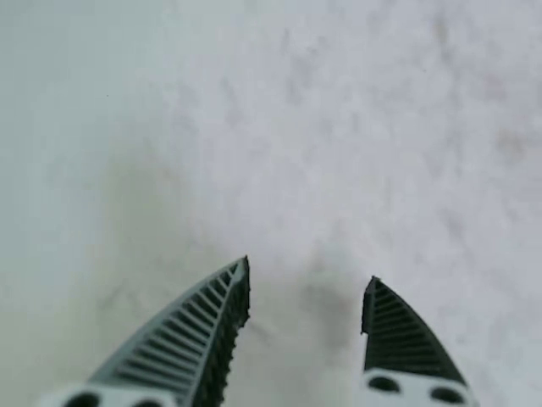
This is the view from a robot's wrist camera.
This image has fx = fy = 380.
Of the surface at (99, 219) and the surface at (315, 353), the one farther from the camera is the surface at (99, 219).
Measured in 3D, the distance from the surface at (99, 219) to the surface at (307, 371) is 4.3 inches.
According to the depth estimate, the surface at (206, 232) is 6.1 inches from the camera.
